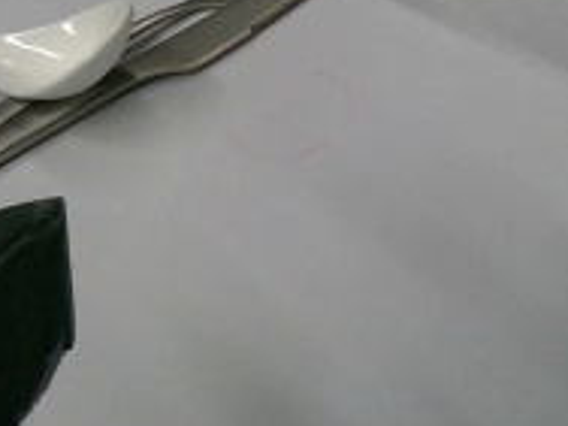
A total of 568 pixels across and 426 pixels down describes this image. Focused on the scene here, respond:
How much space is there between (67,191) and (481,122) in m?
0.126

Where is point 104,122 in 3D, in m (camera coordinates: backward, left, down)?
(-0.218, 0.059, -0.030)

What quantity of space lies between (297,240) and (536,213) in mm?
62

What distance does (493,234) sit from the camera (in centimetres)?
16.4

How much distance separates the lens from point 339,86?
208 millimetres

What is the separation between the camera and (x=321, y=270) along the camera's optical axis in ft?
0.553

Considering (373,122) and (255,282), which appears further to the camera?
(373,122)

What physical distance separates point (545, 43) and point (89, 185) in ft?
0.488

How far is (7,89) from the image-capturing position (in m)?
0.215

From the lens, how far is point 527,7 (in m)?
0.213

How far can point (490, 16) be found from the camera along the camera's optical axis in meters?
0.214

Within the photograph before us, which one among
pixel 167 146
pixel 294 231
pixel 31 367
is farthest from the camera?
pixel 167 146

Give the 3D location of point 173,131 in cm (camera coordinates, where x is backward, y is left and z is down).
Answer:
(-21.0, 3.5, -2.6)

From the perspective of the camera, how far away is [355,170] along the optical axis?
0.186m

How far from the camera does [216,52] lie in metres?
0.225

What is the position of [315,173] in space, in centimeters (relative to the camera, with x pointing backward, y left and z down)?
(-18.8, -0.9, -1.1)

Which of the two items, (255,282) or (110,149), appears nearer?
(255,282)

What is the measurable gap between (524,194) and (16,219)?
0.131 m

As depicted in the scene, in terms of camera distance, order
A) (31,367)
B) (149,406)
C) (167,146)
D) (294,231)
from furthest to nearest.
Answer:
(167,146) → (294,231) → (149,406) → (31,367)

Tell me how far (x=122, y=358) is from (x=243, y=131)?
0.077 metres

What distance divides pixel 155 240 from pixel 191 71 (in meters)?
0.069

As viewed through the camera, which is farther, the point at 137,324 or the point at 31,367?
the point at 137,324

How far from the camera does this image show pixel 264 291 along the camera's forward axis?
0.168m
